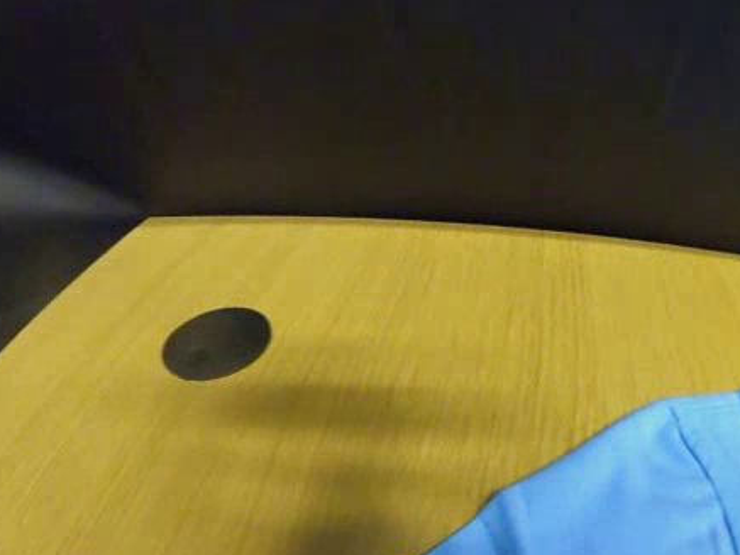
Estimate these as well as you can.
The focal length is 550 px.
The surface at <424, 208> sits 30 cm from the camera.
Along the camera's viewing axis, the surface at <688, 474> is 15 cm out.
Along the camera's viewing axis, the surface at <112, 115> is 27 cm out.
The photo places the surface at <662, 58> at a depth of 19 cm.
